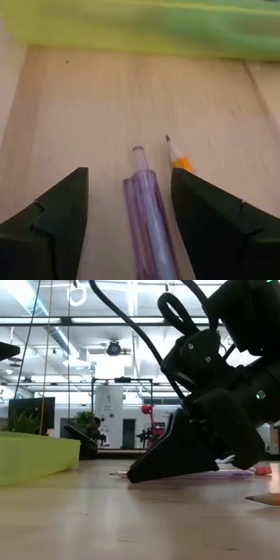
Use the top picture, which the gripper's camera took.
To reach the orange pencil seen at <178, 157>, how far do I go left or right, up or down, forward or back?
Shift 0.021 m right, 0.002 m up and 0.014 m forward.
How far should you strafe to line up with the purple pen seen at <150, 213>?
From here, 0.006 m right.
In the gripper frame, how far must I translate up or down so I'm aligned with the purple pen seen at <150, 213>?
Moving 0.012 m down aligns it.
